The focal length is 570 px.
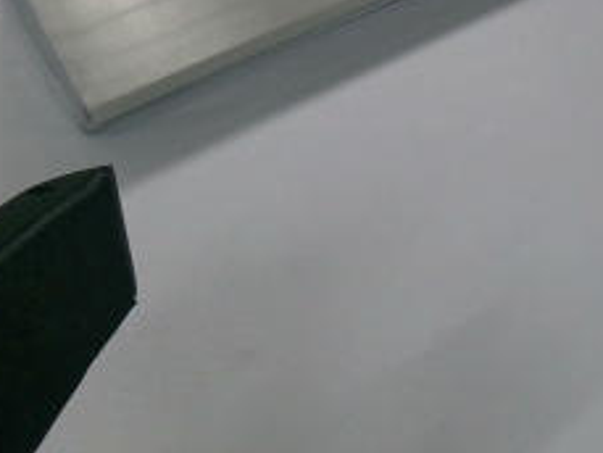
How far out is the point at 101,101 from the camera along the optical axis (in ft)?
0.854

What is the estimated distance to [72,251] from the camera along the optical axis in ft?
0.257

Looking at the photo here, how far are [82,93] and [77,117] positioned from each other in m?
0.012

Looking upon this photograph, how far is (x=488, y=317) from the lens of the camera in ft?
0.625

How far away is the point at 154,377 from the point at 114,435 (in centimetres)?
2.0

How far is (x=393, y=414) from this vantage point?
6.86 inches

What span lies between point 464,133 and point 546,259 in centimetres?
7.2

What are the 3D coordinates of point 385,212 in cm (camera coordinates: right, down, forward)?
(3.4, -0.6, 22.4)

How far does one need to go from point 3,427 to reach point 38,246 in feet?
0.067

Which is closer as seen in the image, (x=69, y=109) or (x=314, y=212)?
(x=314, y=212)

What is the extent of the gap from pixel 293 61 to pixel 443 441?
0.644 feet

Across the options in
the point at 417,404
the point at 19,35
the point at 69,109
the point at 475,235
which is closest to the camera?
the point at 417,404

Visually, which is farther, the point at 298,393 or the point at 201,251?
the point at 201,251

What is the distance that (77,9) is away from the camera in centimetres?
31.2

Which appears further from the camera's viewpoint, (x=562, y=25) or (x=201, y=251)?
(x=562, y=25)

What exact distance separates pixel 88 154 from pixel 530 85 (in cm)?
20.6

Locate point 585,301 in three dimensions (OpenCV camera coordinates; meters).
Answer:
(0.099, 0.026, 0.190)

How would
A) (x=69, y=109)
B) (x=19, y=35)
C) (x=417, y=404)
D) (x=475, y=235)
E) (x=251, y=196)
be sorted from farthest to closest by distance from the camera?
1. (x=19, y=35)
2. (x=69, y=109)
3. (x=251, y=196)
4. (x=475, y=235)
5. (x=417, y=404)

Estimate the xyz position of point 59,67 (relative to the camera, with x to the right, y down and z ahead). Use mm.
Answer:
(-99, -66, 245)

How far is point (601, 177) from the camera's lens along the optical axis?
222 mm

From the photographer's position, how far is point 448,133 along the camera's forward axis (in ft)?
0.809

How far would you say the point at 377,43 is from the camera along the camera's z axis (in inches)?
11.49

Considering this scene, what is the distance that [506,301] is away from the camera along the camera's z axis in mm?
193
